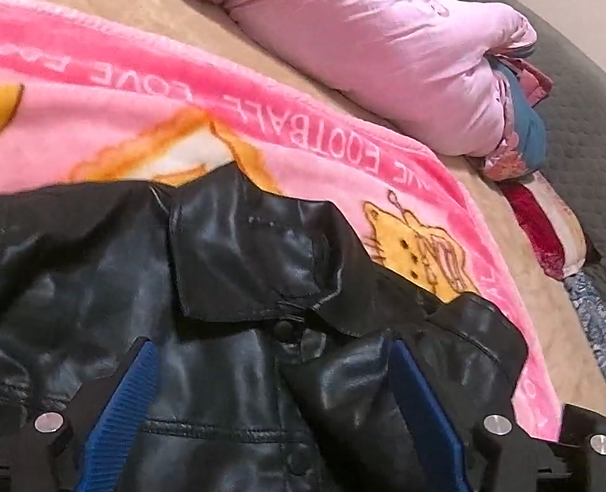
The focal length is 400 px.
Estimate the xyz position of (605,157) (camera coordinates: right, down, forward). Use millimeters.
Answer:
(1075, -309, 1071)

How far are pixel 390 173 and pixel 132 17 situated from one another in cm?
46.9

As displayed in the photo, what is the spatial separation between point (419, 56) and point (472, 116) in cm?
24.0

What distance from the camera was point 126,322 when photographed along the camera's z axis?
0.222 metres

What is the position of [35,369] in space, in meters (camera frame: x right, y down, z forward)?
(-0.143, 0.067, 0.171)

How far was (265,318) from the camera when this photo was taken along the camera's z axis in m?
0.282

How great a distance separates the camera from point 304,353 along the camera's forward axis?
29.1cm

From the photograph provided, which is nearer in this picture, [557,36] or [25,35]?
[25,35]

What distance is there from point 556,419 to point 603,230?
89.5 centimetres

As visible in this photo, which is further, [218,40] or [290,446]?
[218,40]

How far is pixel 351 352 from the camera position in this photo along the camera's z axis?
0.268m

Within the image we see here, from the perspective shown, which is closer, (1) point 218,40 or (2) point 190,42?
(2) point 190,42

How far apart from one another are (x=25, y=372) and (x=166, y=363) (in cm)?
8.9

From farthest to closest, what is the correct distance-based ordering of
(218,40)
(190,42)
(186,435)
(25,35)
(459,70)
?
1. (459,70)
2. (218,40)
3. (190,42)
4. (25,35)
5. (186,435)

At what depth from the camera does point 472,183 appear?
3.029ft

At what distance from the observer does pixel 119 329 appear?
216mm

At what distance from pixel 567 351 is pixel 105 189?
87.7 centimetres

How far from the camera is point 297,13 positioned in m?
0.618

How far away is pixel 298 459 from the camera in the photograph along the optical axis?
0.774ft

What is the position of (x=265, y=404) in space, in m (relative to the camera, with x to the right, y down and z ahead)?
(-0.024, 0.107, 0.250)

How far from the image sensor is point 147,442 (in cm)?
19.1

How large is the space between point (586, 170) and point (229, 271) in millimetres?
1386

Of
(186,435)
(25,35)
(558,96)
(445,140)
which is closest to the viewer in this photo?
(186,435)
